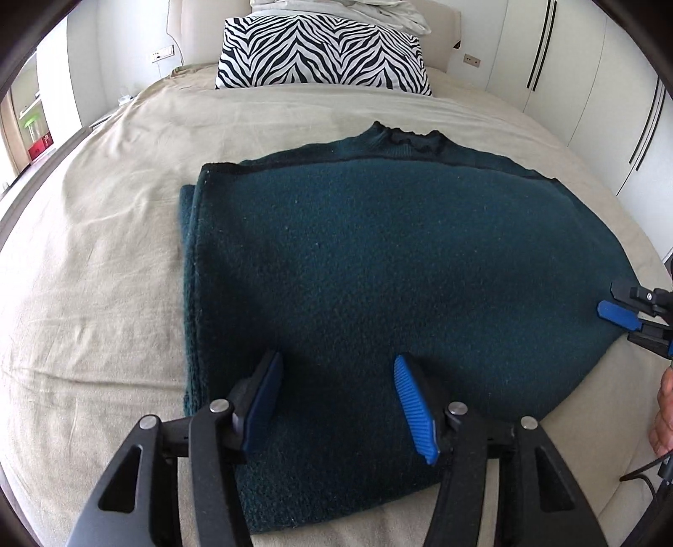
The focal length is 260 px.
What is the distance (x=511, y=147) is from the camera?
0.354m

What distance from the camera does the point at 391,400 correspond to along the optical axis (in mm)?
103

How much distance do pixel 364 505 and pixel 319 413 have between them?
1.85 inches

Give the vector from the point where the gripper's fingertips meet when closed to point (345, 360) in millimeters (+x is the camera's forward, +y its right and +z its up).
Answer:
(-20, 4, 4)

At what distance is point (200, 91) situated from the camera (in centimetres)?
43.4

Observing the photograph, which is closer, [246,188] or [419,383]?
[419,383]

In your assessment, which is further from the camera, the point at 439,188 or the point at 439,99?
the point at 439,99

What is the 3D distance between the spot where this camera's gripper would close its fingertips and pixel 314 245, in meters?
0.061

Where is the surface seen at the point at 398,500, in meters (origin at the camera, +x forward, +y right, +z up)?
(0.086, 0.028, -0.094)

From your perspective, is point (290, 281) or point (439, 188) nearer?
point (290, 281)

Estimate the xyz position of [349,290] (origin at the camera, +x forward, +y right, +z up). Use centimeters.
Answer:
(12.6, 0.6, 0.0)

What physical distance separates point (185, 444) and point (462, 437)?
3.33 inches

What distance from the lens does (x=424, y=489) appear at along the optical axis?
0.083m

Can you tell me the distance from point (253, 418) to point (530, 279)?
0.178 metres

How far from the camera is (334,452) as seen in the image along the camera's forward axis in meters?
0.090

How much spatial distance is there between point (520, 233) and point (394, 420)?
0.165m

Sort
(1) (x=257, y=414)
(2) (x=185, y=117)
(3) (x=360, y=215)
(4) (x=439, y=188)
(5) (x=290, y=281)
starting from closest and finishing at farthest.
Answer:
(1) (x=257, y=414) < (5) (x=290, y=281) < (3) (x=360, y=215) < (4) (x=439, y=188) < (2) (x=185, y=117)

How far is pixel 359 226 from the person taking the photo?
14.8cm

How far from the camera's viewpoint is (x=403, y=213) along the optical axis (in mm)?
156

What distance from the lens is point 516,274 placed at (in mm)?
139

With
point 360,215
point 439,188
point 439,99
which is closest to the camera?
point 360,215

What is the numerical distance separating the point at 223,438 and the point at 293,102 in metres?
0.452

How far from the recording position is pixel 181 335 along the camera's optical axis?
11.6cm

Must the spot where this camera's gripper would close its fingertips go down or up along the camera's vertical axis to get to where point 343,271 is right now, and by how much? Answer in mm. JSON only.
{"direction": "up", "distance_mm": 45}

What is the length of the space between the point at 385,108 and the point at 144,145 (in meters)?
0.388

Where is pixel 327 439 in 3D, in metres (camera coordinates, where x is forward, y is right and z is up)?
(0.093, -0.004, -0.060)

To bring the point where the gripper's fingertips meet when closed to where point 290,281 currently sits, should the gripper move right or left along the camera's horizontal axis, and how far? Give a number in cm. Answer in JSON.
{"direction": "left", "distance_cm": 2.3}
